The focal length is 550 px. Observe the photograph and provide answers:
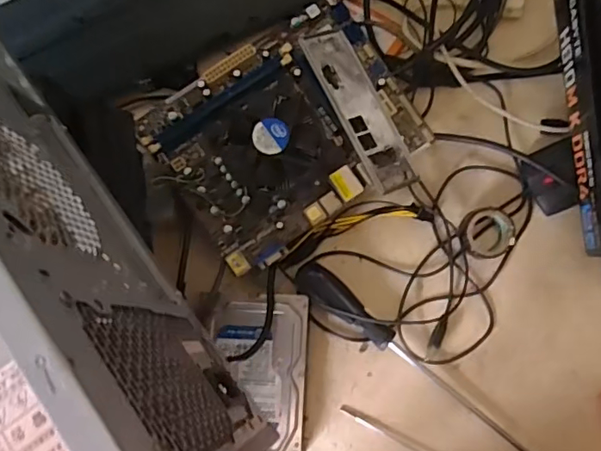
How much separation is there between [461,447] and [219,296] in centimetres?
25.0

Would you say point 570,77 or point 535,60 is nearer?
point 570,77

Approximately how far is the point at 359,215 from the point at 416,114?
105 millimetres

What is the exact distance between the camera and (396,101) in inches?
19.42

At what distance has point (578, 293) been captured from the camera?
1.555 ft

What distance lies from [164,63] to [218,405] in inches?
15.00

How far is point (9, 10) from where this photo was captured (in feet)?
1.601

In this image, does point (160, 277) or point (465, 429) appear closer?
point (160, 277)

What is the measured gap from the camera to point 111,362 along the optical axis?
0.654ft

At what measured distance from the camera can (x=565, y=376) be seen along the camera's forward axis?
0.467m

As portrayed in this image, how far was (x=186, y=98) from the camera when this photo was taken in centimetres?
49.6

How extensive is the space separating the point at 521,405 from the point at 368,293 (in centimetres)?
16.4

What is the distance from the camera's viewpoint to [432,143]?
49.8 cm

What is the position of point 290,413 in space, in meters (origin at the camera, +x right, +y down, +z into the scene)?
(-0.009, 0.164, 0.470)

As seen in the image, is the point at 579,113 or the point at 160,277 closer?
the point at 160,277

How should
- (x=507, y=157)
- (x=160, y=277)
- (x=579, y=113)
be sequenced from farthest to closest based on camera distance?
(x=507, y=157) → (x=579, y=113) → (x=160, y=277)

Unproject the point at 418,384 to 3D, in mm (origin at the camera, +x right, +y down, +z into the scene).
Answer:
(104, 141, 475)

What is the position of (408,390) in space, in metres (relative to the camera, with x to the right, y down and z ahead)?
(0.096, 0.146, 0.475)

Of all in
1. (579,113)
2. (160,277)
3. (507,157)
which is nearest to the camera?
(160,277)

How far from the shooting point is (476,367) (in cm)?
47.7

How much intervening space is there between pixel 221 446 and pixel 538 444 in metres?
0.339

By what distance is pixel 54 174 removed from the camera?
0.913 ft
